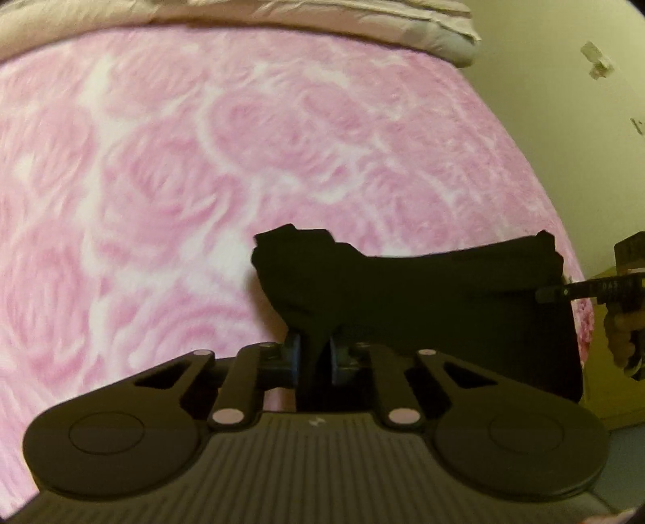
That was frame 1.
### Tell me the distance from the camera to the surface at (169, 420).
6 centimetres

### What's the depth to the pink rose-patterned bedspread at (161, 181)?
20 centimetres

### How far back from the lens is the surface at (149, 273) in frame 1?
18 centimetres

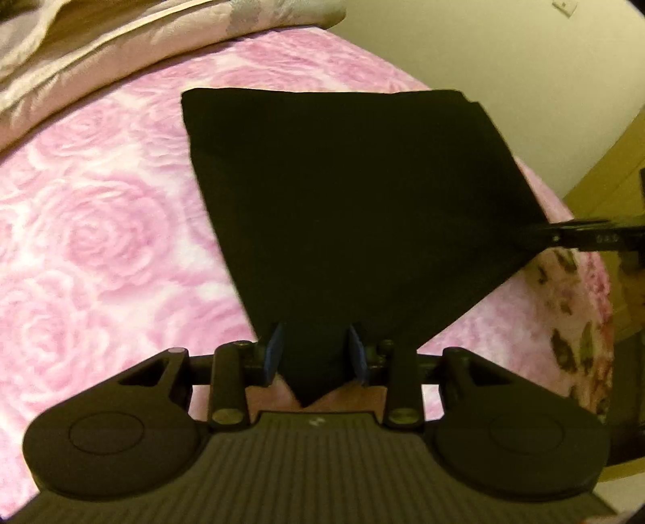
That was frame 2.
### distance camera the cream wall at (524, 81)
84 centimetres

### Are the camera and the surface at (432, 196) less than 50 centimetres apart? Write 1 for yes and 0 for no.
1

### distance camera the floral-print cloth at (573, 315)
28 centimetres

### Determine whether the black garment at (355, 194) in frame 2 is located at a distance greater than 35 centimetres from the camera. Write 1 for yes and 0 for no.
0

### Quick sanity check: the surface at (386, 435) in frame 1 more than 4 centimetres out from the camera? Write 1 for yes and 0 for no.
1

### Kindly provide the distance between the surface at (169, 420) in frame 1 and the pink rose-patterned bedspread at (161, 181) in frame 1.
20 centimetres

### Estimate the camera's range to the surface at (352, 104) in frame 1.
34 centimetres

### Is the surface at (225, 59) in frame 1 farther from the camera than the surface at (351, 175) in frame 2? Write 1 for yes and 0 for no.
1

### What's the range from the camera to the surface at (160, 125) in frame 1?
22 centimetres

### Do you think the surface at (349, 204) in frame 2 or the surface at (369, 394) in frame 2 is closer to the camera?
The surface at (369, 394) in frame 2

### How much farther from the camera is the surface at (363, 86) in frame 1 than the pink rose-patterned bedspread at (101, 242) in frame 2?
19 centimetres

